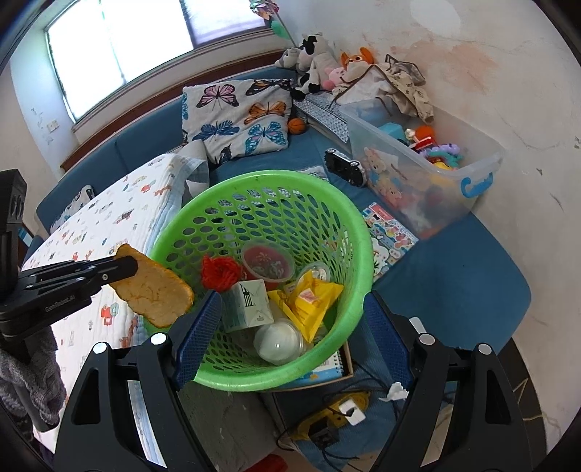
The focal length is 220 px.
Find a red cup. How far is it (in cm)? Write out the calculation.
Position in the image: (268, 262)
Endpoints: (243, 247), (291, 277)
Size in pixels = √((291 - 243)² + (277 - 247)²) = 57 px
True size ≈ 9.4 cm
Distance = focal length × true size / size in pixels = 220 × 9.4 / 57 = 36.3 cm
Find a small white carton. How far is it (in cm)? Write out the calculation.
Position in the image: (249, 305)
Endpoints: (239, 281), (249, 328)
Size in pixels = √((249 - 239)² + (328 - 281)²) = 48 px
True size ≈ 6.4 cm
Distance = focal length × true size / size in pixels = 220 × 6.4 / 48 = 29.3 cm
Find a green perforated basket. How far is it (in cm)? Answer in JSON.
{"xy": [349, 214], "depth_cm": 23.1}
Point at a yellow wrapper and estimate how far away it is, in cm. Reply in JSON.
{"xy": [311, 301], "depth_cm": 27.9}
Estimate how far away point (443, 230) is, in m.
0.53
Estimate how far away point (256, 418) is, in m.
0.31
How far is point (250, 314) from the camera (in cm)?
28.1
